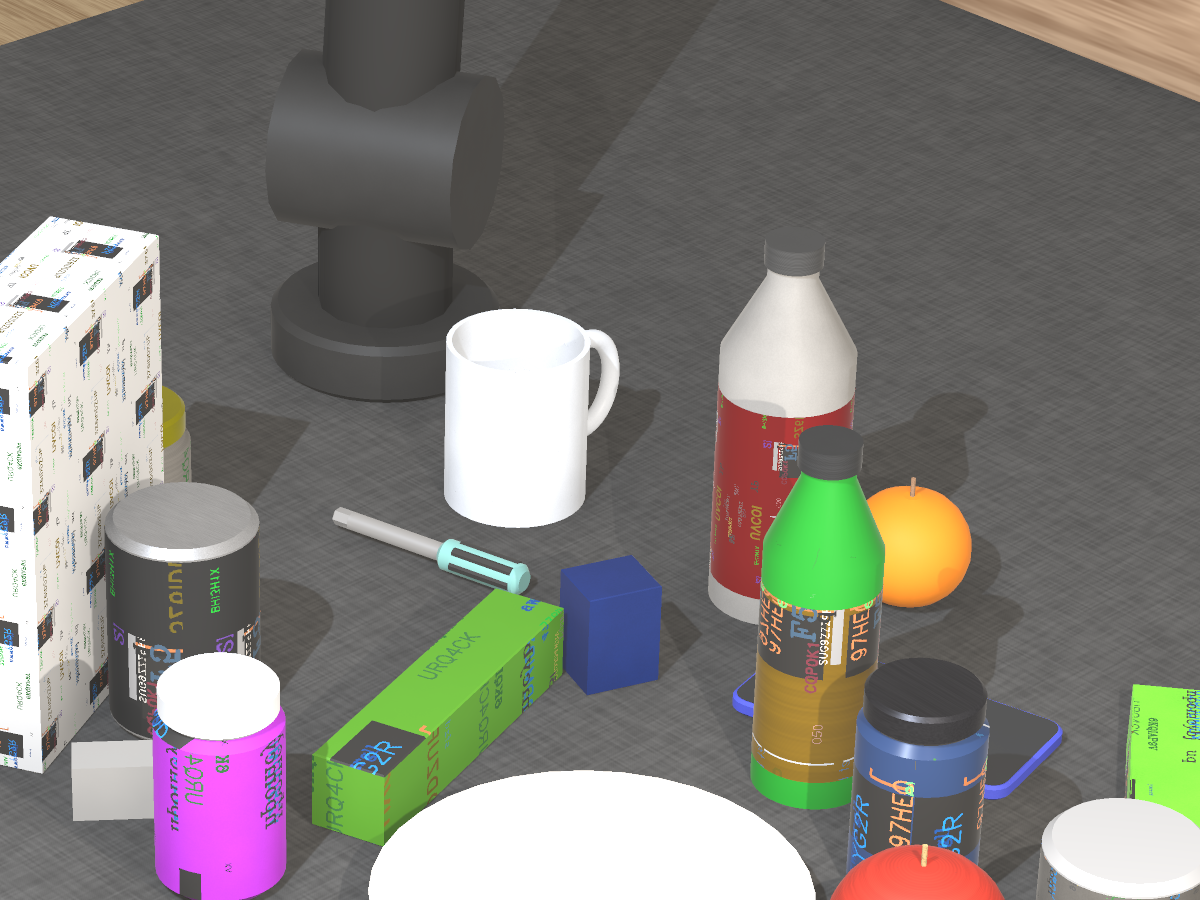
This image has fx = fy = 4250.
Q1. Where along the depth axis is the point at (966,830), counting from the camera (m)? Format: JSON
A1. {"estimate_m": 1.94}

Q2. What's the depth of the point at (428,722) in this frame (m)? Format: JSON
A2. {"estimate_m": 2.01}

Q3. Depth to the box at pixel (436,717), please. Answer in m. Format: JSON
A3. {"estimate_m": 2.02}

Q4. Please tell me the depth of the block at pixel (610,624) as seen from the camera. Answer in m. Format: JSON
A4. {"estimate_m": 2.10}

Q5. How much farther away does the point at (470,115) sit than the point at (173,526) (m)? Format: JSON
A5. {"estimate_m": 0.30}

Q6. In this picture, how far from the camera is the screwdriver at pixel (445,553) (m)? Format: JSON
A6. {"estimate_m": 2.21}

